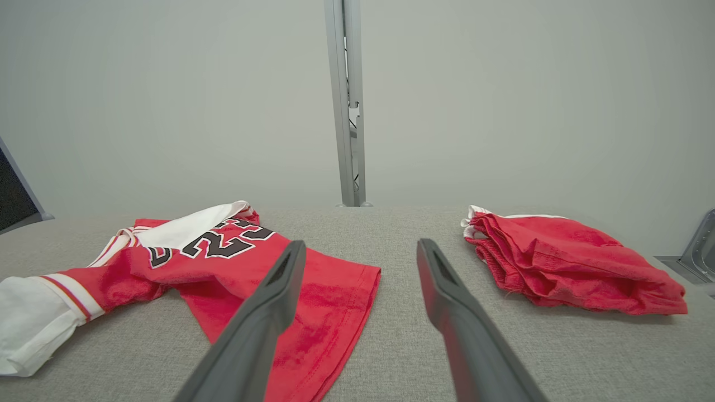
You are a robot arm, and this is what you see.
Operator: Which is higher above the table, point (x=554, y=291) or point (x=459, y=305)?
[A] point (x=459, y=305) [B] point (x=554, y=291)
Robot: [A] point (x=459, y=305)
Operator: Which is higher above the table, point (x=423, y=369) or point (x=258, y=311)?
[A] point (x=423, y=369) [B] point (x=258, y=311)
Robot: [B] point (x=258, y=311)
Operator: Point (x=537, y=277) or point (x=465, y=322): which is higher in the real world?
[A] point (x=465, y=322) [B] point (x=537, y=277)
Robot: [A] point (x=465, y=322)
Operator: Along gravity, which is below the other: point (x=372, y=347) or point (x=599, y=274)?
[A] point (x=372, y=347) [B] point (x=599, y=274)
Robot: [A] point (x=372, y=347)
